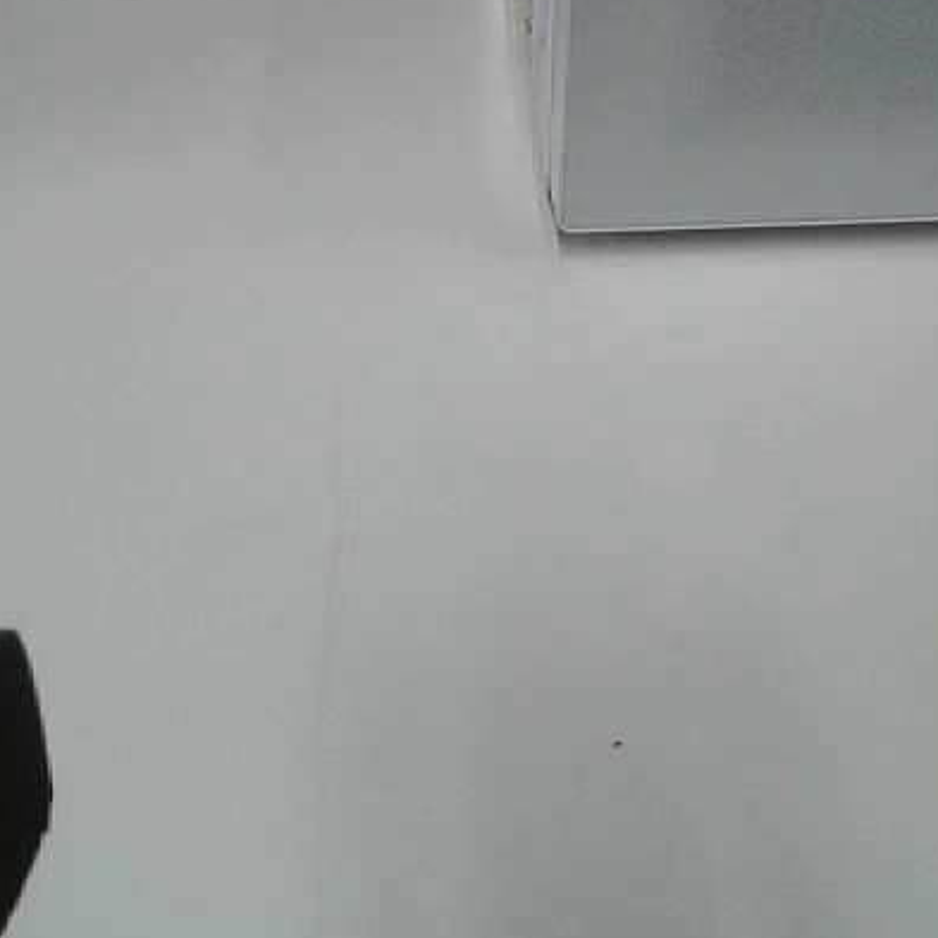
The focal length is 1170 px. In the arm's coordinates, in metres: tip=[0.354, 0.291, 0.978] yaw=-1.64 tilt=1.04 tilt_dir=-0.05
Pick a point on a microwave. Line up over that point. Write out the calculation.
Microwave: at (760, 53)
Where the gripper would land: below the image
Offset right in the image ≈ 0.099 m
Offset up in the image ≈ 0.352 m
Image right, in the arm's axes = (cos(yaw), sin(yaw)) = (cos(-1.64), sin(-1.64)) = (-0.069, -0.998)
Image up, in the arm's axes = (-sin(yaw), cos(yaw)) = (0.998, -0.069)
Move = offset right · image right + offset up · image up = 0.099 · (-0.069, -0.998) + 0.352 · (0.998, -0.069) = (0.344, -0.123) m
Target = tip + move = (0.354, 0.291) + (0.344, -0.123) = (0.698, 0.168) m
Length of the move = √(0.344² + (-0.123)²) = 0.365 m
Lined up before the move (within 0.02 m)? 0.365 ≥ 0.02, so no
